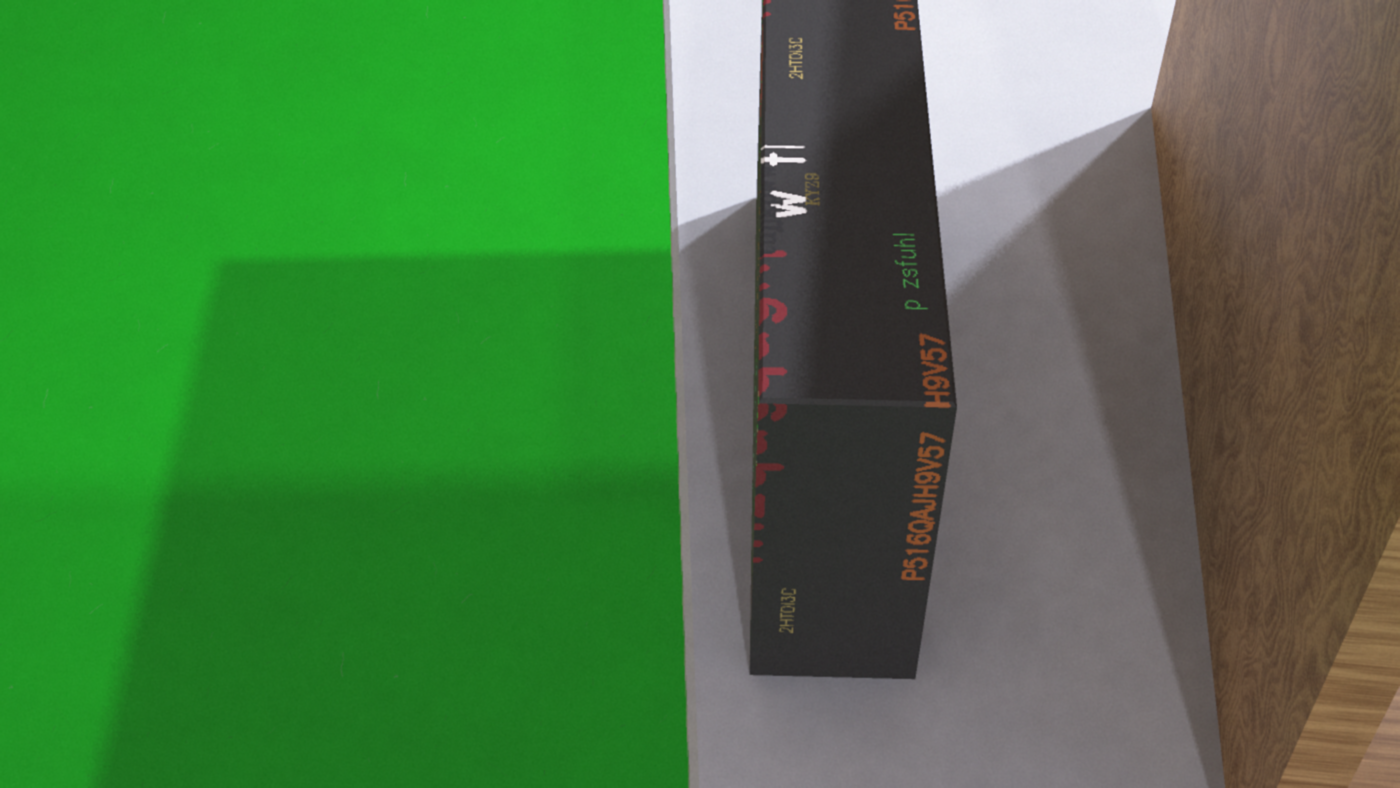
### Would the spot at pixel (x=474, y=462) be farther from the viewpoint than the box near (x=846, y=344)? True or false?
True.

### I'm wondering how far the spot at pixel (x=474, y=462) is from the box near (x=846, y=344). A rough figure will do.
38 inches.

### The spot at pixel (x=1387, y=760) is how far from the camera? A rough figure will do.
15 inches.

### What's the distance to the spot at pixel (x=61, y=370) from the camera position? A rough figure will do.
53 inches.

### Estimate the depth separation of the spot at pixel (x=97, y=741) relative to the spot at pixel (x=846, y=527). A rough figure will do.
30 inches.

